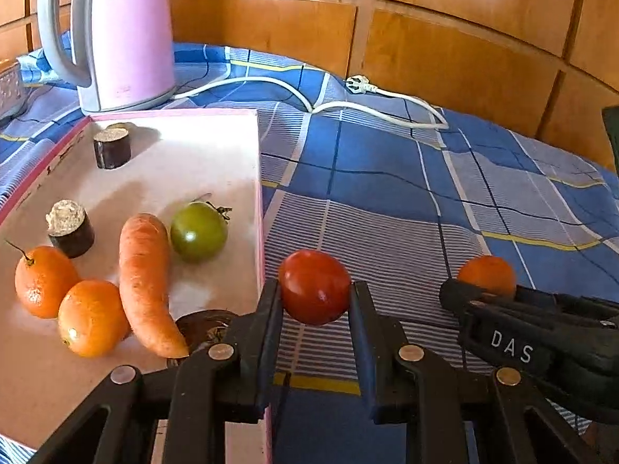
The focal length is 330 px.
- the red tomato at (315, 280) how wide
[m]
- 0.025 m
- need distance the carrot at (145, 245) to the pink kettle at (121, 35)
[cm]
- 29.3 cm
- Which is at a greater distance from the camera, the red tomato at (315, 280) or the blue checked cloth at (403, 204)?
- The blue checked cloth
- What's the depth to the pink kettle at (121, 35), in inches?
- 11.3 in
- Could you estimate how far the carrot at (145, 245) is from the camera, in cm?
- 14.4 cm
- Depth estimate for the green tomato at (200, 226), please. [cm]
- 16.9 cm
